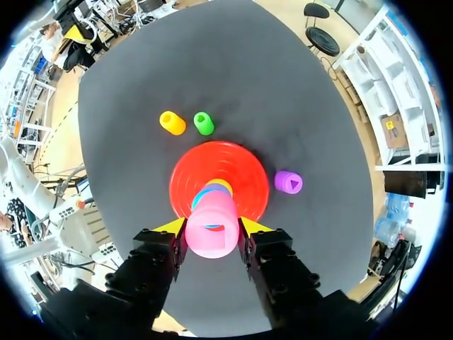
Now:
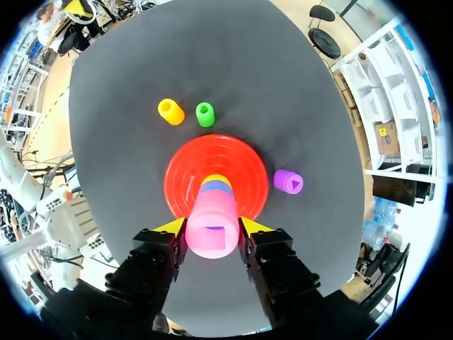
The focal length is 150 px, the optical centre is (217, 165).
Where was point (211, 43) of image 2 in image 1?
[207, 53]
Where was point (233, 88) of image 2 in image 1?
[230, 95]
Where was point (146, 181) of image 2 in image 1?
[153, 188]
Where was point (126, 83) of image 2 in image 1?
[129, 97]
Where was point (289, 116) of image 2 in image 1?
[287, 118]
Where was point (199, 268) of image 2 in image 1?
[206, 271]
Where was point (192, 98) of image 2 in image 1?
[191, 108]
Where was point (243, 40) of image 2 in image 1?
[237, 47]
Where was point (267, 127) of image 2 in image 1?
[266, 131]
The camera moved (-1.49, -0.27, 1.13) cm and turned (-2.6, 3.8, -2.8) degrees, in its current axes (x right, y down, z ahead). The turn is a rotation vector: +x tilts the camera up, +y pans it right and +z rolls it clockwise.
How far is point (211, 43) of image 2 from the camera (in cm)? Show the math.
Same point in image 1: (207, 53)
Lens distortion: too large to triangulate
Estimated depth ~ 23.7 cm
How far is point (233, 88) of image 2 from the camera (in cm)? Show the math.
Same point in image 1: (230, 95)
Lens distortion: too large to triangulate
Estimated depth ~ 24.3 cm
